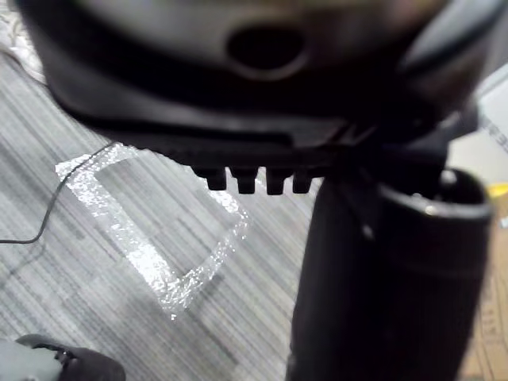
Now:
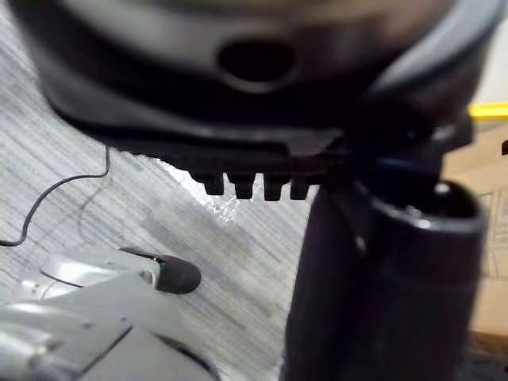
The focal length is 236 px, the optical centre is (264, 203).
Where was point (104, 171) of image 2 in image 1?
[37, 238]
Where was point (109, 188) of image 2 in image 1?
[37, 258]
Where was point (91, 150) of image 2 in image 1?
[31, 214]
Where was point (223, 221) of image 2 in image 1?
[169, 305]
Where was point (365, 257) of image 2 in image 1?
on the gripper
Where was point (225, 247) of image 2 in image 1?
[165, 339]
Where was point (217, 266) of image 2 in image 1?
[150, 366]
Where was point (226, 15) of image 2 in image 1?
moved
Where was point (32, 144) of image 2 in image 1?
out of view
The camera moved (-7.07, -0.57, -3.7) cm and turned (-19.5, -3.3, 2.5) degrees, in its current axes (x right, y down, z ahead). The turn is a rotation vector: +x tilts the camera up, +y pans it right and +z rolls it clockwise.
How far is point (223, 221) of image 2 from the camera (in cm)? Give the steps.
Same point in image 1: (169, 305)
Lens distortion: small
With the camera's turn undone = (169, 305) rotated by (19.5, 3.3, -2.5) degrees = (194, 221)
Shift in x = 194 − 223 = -29 px
Pixels from centre = 194 − 264 = -70 px
Depth = (focal length × move right − pixels from centre × move ahead) / shift = (236 × (-7.07) − (-70) × (-3.7)) / (-29) = (-1668.52 − 259) / (-29) = -1927.52 / (-29) = 66.5 cm
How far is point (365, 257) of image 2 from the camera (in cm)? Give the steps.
Same point in image 1: it moves with the camera, so can't triangulate
Depth ≈ 4.7 cm
